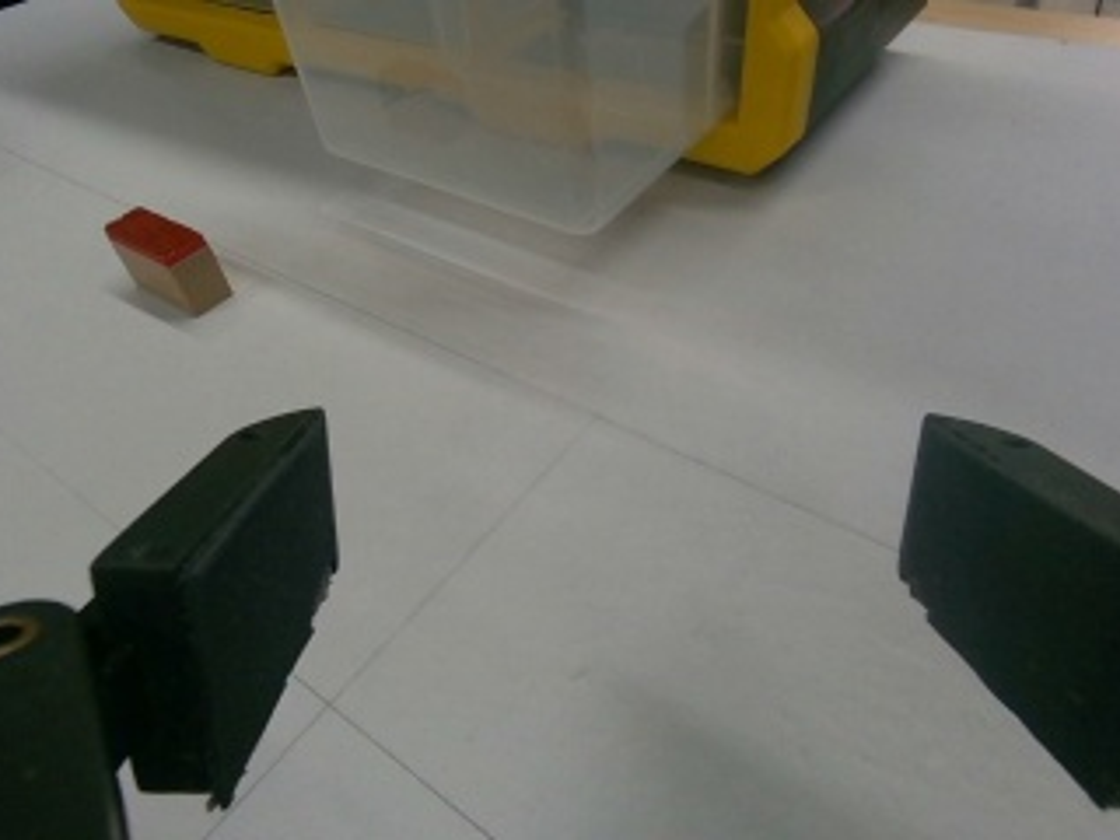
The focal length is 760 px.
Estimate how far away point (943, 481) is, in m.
0.088
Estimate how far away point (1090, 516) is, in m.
0.071
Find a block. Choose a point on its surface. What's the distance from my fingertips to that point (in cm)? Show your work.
Where the fingertips would meet: at (608, 463), depth ≈ 11.2 cm
Block: at (166, 253), depth ≈ 22.8 cm
Ahead = object depth - fingertip depth = 22.8 - 11.2 = 11.6 cm
Right of the fingertips ≈ -12.4 cm
Down from the fingertips ≈ -5.6 cm
Total distance = √(ahead² + right² + down²) = √(11.6² + (-12.4)² + (-5.6)²) = 17.9 cm
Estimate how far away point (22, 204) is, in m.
0.308
